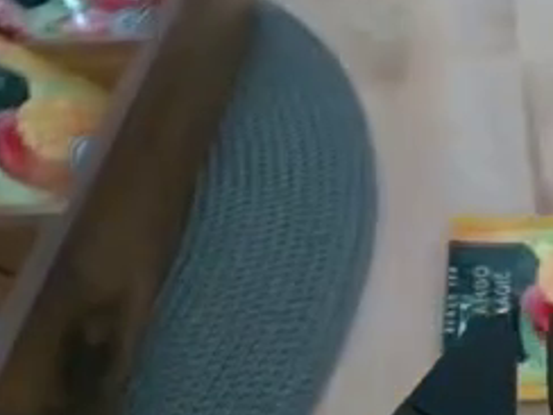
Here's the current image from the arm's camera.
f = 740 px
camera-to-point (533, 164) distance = 24 cm
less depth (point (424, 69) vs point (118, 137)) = point (118, 137)
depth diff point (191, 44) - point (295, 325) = 5 cm
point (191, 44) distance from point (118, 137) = 6 cm
